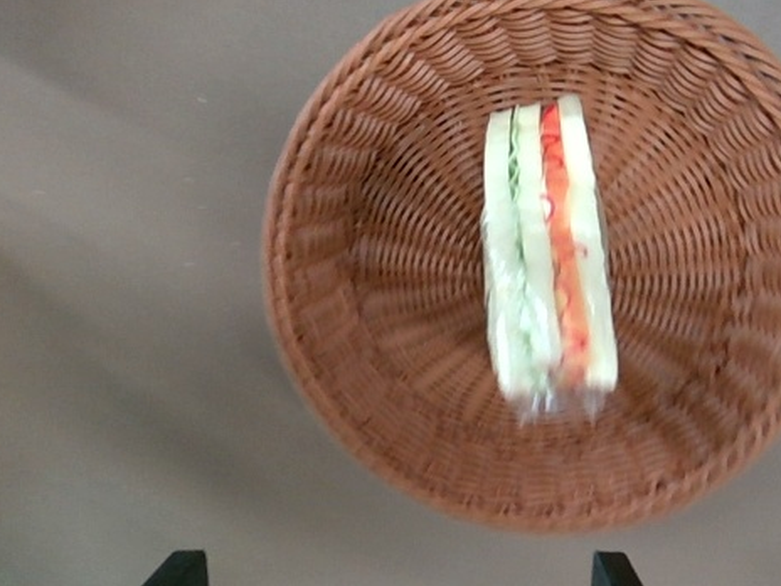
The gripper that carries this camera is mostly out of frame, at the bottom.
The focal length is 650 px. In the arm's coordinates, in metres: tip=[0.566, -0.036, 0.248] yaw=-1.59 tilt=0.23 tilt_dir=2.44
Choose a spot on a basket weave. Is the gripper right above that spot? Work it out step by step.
Basket weave: at (721, 182)
Spot straight below the gripper: (489, 307)
Error right in the image: about 0.123 m
Error up in the image: about 0.071 m
Image right, in the arm's axes = (cos(yaw), sin(yaw)) = (cos(-1.59), sin(-1.59)) = (-0.019, -1.000)
Image up, in the arm's axes = (-sin(yaw), cos(yaw)) = (1.000, -0.019)
Move = error right * image right + error up * image up = 0.123 * (-0.019, -1.000) + 0.071 * (1.000, -0.019) = (0.069, -0.124) m
New position = tip + move = (0.566, -0.036) + (0.069, -0.124) = (0.635, -0.160) m
Distance to move = sqrt(0.069^2 + (-0.124)^2) = 0.142 m
Lined up (within 0.02 m)? 0.142 >= 0.02, so no
